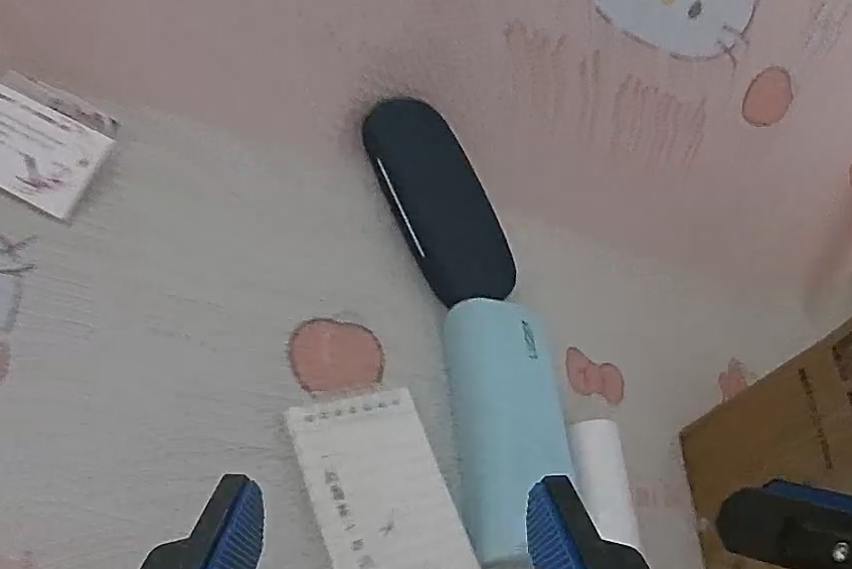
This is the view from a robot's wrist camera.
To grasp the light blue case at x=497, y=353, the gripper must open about 6.4 centimeters.
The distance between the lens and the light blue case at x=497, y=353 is 35.5 centimeters.
